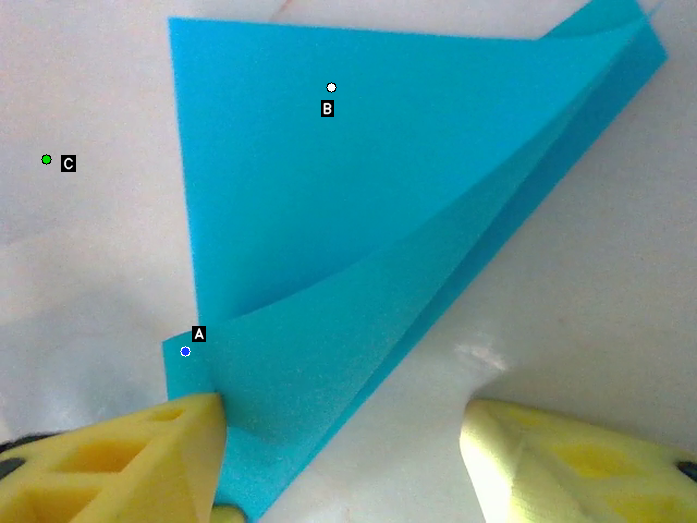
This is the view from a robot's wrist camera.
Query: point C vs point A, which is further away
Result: point C
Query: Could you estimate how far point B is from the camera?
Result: 75 mm
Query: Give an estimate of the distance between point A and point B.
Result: 68 mm
